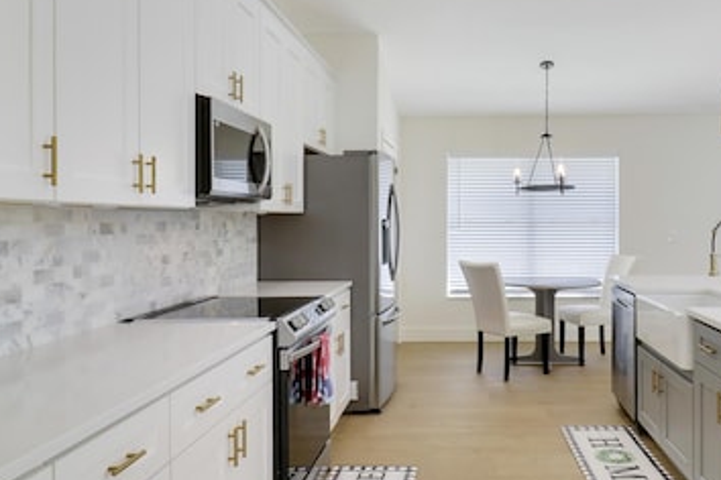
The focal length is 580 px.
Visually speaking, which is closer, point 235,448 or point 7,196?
point 7,196

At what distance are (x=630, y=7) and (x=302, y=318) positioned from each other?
3316 mm

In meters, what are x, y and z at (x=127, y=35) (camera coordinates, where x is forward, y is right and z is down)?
(1.94, -0.70, -0.63)

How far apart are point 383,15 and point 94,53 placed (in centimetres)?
294

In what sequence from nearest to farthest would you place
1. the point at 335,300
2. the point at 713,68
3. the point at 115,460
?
1. the point at 115,460
2. the point at 335,300
3. the point at 713,68

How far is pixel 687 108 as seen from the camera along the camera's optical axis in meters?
5.64

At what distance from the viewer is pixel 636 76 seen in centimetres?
500

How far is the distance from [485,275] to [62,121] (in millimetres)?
3605

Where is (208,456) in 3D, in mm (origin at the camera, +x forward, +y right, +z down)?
(1778, -424, 633)

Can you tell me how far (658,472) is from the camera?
2748mm

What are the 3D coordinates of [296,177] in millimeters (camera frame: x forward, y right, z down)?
(3708, -368, -386)

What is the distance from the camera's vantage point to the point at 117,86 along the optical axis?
188 cm

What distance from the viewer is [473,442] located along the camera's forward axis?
3.34 m

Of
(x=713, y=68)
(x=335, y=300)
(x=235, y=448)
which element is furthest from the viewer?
(x=713, y=68)

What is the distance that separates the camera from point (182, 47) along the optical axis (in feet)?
7.49

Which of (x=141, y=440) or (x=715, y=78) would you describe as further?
(x=715, y=78)

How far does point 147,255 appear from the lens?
8.71ft

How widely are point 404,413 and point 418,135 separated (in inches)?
133

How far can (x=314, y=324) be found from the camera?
9.05ft

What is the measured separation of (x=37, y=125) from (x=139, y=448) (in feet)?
2.68

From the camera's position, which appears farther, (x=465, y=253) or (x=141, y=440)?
(x=465, y=253)

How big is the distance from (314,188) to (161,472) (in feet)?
8.58

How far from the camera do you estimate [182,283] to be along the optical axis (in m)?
2.94
